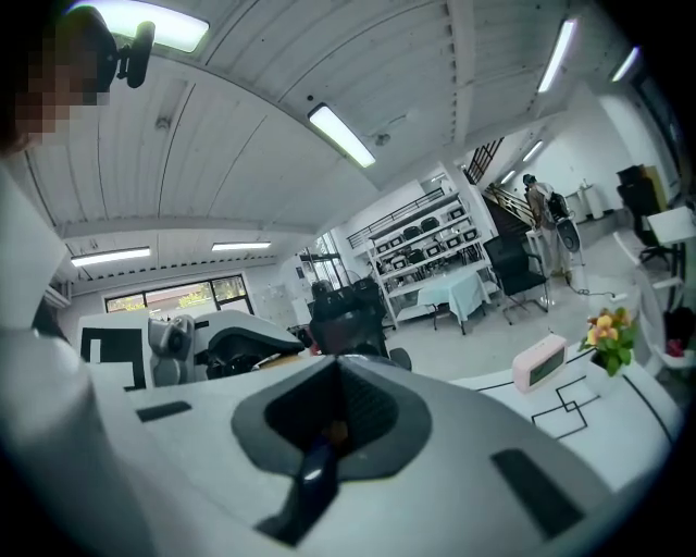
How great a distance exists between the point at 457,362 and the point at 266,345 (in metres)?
1.904

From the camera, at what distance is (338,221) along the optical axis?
12.404ft

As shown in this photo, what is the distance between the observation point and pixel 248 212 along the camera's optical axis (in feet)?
8.131

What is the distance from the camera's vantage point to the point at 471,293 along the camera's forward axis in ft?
5.689

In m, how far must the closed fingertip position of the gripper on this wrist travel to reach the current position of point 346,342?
1.009

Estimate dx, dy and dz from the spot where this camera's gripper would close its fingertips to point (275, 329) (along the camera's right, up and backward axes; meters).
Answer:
(-0.062, -0.003, -0.063)

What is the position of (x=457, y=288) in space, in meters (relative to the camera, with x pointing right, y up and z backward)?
(1.398, -0.127, -1.693)

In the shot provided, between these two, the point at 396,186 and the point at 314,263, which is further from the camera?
the point at 314,263

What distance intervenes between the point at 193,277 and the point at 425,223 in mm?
5117

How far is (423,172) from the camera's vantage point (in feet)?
8.748

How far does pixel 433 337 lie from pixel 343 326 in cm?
171.7

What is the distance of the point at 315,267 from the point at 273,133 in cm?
362.3

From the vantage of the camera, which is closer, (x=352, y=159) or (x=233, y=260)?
(x=352, y=159)

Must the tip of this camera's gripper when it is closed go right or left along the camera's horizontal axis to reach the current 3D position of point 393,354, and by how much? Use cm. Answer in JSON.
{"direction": "right", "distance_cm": 28.3}

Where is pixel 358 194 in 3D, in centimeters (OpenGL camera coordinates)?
(41.3, 176.9, -323.2)

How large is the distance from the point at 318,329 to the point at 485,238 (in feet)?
9.896

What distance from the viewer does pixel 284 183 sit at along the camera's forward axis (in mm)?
2179

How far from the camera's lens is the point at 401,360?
0.668 meters

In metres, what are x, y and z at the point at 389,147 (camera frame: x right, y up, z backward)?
(0.804, 2.056, -2.126)

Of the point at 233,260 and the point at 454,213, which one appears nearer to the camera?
the point at 454,213

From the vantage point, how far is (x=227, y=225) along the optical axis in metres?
2.387

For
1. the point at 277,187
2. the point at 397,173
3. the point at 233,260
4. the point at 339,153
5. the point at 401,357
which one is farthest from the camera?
the point at 233,260

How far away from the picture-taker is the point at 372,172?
2.667 metres

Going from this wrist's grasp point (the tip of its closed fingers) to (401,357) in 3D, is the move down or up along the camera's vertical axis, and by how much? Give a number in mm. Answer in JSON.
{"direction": "down", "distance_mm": 320}

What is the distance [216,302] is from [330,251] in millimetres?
3473

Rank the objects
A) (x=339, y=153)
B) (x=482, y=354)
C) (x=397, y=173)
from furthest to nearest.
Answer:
(x=397, y=173) → (x=339, y=153) → (x=482, y=354)

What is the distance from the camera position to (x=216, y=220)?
2.234 metres
